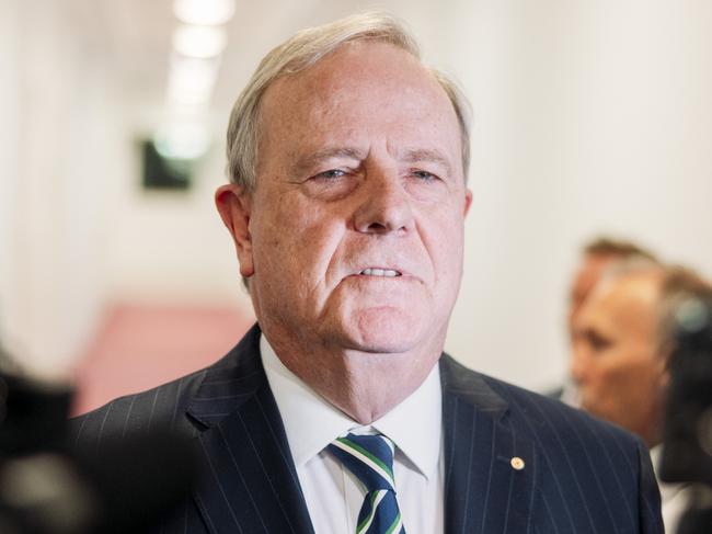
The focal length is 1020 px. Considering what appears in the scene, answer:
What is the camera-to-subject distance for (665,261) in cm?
392

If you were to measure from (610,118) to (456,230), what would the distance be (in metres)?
3.45

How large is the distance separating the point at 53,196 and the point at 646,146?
574cm

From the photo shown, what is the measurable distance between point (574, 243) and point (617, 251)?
143cm

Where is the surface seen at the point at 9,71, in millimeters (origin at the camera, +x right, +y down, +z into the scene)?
(-2047, -1151, 6023)

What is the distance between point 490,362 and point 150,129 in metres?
16.8

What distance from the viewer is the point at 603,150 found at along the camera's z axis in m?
4.83

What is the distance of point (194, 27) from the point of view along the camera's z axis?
31.5 ft

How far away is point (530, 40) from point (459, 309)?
1905 mm

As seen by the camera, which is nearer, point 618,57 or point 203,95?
point 618,57

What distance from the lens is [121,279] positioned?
2188 centimetres

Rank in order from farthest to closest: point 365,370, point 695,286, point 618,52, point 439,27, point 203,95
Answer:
point 203,95 > point 439,27 > point 618,52 > point 695,286 > point 365,370

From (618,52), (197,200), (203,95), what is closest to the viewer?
(618,52)

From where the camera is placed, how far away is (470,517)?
54.6 inches

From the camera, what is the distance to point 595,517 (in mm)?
1466

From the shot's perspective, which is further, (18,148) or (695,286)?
(18,148)

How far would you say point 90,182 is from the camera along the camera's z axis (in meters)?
12.2

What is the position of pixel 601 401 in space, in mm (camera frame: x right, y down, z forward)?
(707, 387, 2934)

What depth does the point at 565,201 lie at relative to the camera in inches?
207

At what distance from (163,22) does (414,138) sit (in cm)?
858

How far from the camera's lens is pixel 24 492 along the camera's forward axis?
44 cm

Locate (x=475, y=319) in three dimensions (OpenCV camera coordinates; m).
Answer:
(0.77, 0.34, 6.59)

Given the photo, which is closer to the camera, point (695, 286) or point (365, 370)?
point (365, 370)
